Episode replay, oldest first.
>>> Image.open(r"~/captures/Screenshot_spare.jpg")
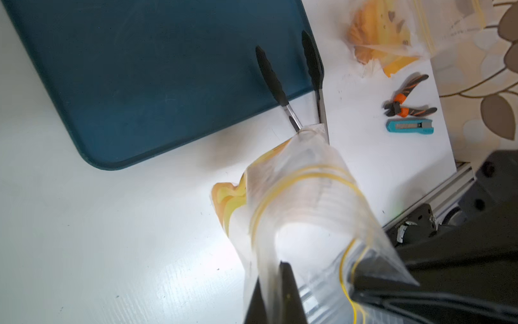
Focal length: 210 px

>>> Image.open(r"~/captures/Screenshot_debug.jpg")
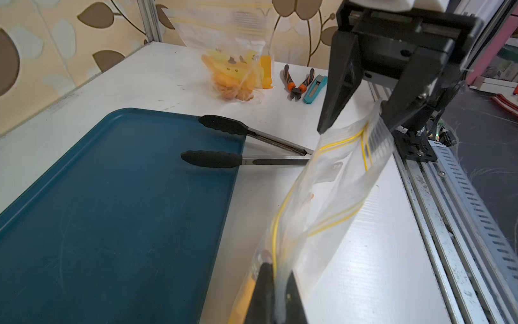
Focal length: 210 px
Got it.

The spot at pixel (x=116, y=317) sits 23.1 cm from the camera.
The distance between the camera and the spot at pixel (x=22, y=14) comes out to 42.0 cm.
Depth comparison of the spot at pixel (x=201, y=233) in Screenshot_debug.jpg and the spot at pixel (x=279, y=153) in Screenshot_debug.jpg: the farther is the spot at pixel (x=279, y=153) in Screenshot_debug.jpg.
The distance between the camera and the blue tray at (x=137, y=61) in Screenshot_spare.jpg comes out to 28.8 cm.
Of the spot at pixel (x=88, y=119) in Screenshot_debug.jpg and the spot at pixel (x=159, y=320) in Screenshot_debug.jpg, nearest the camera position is the spot at pixel (x=159, y=320) in Screenshot_debug.jpg.
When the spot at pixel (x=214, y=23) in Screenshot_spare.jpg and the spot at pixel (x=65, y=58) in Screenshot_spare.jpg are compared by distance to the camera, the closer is the spot at pixel (x=65, y=58) in Screenshot_spare.jpg.
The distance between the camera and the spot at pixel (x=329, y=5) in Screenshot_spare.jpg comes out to 38.9 cm.
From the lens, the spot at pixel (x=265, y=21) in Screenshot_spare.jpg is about 34.3 cm away.
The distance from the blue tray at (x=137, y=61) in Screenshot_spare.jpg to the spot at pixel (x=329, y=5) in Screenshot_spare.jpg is 34.9 cm.
